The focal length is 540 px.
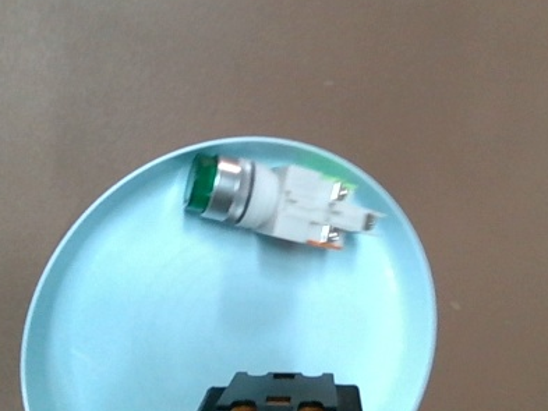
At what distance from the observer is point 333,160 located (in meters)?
0.240

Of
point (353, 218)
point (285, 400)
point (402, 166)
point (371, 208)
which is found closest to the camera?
point (285, 400)

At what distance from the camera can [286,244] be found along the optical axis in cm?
25.6

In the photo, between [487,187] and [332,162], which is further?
[487,187]

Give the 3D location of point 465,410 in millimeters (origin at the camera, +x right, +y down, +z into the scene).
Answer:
(109, 117, 297)

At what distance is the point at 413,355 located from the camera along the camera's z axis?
0.270 meters

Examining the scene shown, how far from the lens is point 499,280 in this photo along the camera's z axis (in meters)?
0.298

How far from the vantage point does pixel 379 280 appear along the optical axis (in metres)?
0.272

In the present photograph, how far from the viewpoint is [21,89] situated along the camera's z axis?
0.221 meters

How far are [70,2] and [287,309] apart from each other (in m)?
0.162

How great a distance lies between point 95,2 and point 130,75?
0.032m

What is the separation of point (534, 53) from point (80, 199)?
0.251 metres

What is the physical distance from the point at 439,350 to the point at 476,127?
12.4cm

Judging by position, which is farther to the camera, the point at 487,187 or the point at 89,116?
the point at 487,187

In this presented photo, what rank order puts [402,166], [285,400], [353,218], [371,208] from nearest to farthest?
[285,400]
[353,218]
[371,208]
[402,166]

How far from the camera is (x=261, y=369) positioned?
0.842 feet

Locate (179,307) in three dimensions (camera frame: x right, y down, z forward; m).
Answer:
(-0.042, 0.045, 0.244)

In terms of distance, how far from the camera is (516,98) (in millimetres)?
293

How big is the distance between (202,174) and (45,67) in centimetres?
7.6

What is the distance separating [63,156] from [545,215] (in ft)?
0.847

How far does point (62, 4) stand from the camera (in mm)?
223

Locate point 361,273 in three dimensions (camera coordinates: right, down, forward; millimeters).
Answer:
(44, 34, 269)

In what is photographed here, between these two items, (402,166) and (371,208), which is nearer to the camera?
(371,208)
